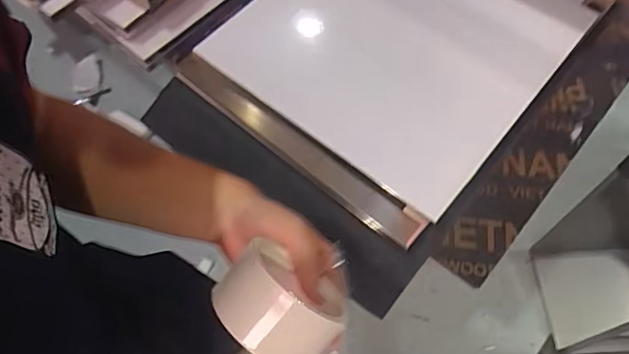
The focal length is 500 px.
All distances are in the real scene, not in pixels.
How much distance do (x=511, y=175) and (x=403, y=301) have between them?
0.72 m

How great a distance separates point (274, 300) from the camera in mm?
317

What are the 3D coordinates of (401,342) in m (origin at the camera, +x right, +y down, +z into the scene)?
(0.257, 0.485, 1.480)

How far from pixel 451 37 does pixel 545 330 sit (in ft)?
2.97

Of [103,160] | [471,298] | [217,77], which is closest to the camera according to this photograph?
[103,160]

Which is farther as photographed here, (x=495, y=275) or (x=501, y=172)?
(x=495, y=275)

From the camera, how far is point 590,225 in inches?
62.90

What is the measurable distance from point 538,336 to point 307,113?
0.94 metres

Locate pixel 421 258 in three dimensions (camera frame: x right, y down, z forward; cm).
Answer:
(17.9, 13.5, 83.9)

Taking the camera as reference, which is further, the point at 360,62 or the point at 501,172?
the point at 360,62

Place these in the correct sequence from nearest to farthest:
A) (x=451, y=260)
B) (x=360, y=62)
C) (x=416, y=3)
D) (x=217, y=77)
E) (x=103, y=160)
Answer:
(x=103, y=160)
(x=451, y=260)
(x=217, y=77)
(x=416, y=3)
(x=360, y=62)

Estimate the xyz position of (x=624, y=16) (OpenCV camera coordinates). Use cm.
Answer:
(62.7, -32.6, 102.0)

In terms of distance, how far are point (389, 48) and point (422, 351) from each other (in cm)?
86.8

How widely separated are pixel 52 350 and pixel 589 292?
55.72 inches

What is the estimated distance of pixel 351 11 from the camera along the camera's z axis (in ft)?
4.05

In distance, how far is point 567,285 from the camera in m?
1.48

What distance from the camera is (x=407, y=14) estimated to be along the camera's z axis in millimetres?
1121

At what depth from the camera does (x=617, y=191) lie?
149.0cm

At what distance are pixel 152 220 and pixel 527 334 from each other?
1.32 metres

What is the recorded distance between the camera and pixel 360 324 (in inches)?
58.69

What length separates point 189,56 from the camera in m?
0.99

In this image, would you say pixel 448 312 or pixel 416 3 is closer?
pixel 416 3

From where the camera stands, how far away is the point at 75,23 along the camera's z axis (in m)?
1.87
